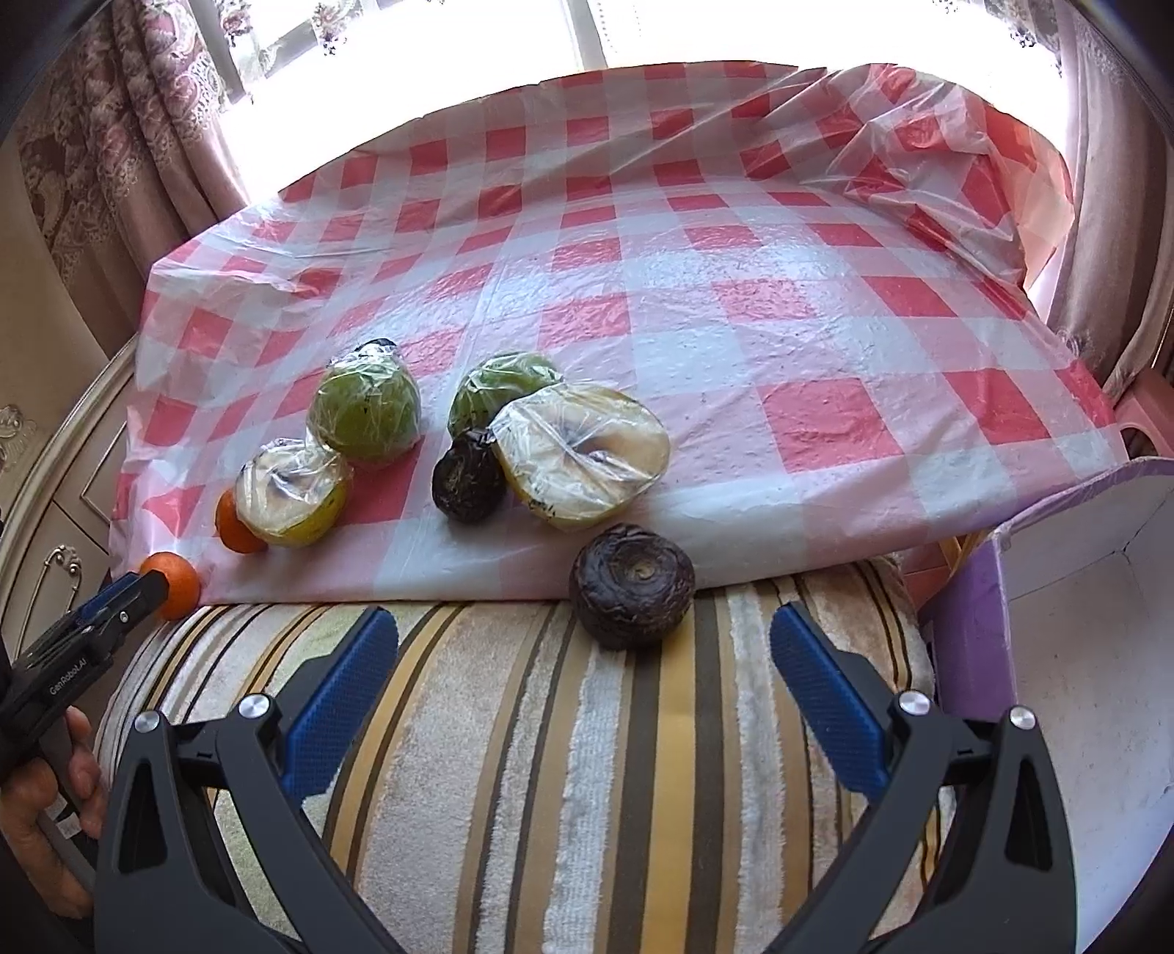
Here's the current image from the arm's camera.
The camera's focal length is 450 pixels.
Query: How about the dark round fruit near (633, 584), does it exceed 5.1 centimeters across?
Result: No
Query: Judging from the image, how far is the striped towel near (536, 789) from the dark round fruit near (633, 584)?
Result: 7 centimeters
